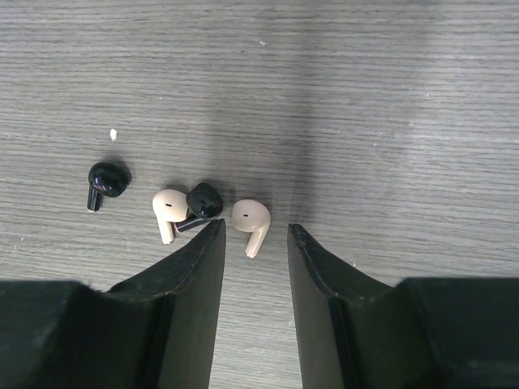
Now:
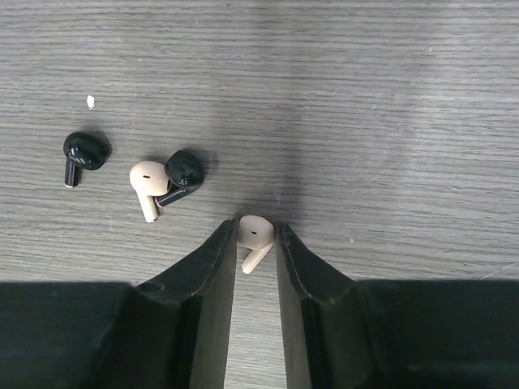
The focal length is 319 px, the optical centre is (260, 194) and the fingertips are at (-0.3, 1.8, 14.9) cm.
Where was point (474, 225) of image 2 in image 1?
[469, 252]
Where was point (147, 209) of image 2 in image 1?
[165, 233]
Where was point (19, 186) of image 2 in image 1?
[44, 209]
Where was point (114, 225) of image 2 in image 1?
[131, 246]
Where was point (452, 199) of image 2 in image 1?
[447, 228]
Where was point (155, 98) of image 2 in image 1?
[173, 132]
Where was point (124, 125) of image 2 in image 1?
[144, 155]
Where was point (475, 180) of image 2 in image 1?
[469, 211]
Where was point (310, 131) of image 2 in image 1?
[317, 165]
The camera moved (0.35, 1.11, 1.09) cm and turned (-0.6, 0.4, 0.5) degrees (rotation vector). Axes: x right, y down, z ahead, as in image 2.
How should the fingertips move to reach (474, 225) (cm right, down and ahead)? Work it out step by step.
Same point in image 1: (469, 252)
Lens distortion: small
Corrected for the turn = (469, 252) rotated by (0.6, -0.4, -0.5) degrees = (466, 246)
Parallax in y = 246 - 225 = 21 px
Pixels from centre = 246 - 194 = 52 px
Depth = (focal length · move down - pixels from centre · move ahead) / parallax = (319 · 1.11 - 52 · 1.09) / 21 = (354.09 - 56.68) / 21 = 297.41 / 21 = 14.2 cm
Right of the camera = (x - centre x) · depth / focal length = (474 - 260) · 14.2 / 319 = 9.5 cm
Down from the camera = (y - centre y) · depth / focal length = (225 - 194) · 14.2 / 319 = 1.4 cm
Offset = (right, down, depth) - fingertips = (9.5, 1.4, 14.2) - (-0.3, 1.8, 14.9) = (9.8, -0.4, -0.7) cm
Would closing now pinch that exact spot? no
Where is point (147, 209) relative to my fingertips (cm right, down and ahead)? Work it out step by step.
Same point in image 1: (165, 233)
Lens distortion: small
Corrected for the turn = (165, 233) rotated by (0.6, -0.4, -0.5) degrees = (163, 231)
Parallax in y = 231 - 209 = 22 px
Pixels from centre = 231 - 194 = 37 px
Depth = (focal length · move down - pixels from centre · move ahead) / parallax = (319 · 1.11 - 37 · 1.09) / 22 = (354.09 - 40.33) / 22 = 313.76 / 22 = 14.3 cm
Right of the camera = (x - centre x) · depth / focal length = (147 - 260) · 14.3 / 319 = -5.1 cm
Down from the camera = (y - centre y) · depth / focal length = (209 - 194) · 14.3 / 319 = 0.7 cm
Offset = (right, down, depth) - fingertips = (-5.1, 0.7, 14.3) - (-0.3, 1.8, 14.9) = (-4.8, -1.1, -0.6) cm
Would closing now pinch that exact spot? maybe
